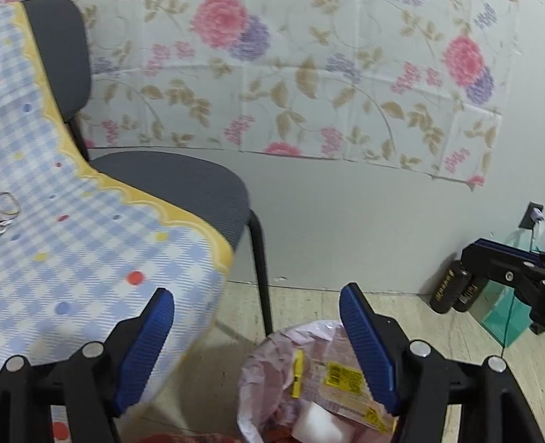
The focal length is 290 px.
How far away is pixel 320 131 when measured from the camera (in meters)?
0.57

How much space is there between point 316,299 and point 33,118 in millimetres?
816

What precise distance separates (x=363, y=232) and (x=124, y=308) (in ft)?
2.02

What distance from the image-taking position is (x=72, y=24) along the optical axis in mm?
350

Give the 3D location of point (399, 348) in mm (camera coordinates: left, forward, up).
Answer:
(-39, 76, -38)

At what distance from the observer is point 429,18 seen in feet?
1.32

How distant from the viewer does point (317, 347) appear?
1.425ft

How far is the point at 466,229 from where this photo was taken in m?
0.68

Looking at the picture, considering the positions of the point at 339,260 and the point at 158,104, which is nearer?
the point at 158,104

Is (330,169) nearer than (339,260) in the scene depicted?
Yes

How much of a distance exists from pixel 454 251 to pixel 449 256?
0.02m

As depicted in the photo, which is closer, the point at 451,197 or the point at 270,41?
the point at 270,41

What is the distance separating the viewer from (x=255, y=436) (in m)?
0.29

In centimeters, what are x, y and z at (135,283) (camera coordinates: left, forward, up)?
(11.6, 22.5, -5.3)

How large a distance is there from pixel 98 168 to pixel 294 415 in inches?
21.23

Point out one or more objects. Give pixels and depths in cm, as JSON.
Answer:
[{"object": "white foam block", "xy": [321, 425], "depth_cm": 39.7}, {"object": "cloth-covered chairs", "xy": [182, 185], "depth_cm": 35.5}, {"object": "pink bag", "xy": [257, 373], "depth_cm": 35.7}, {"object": "black chair leg", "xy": [260, 274], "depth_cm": 45.0}]

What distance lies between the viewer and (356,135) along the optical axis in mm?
569

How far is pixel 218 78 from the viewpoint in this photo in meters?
0.52
